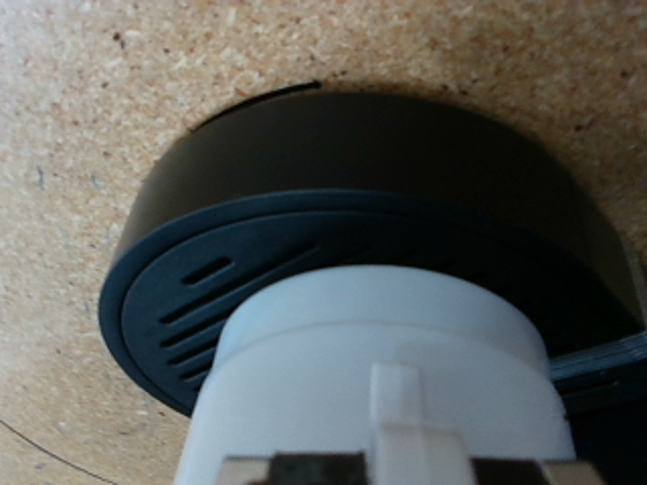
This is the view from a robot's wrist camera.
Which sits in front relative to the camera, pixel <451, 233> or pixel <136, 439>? pixel <451, 233>
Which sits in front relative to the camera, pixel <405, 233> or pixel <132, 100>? pixel <405, 233>
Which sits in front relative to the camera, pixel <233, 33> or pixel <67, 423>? pixel <233, 33>
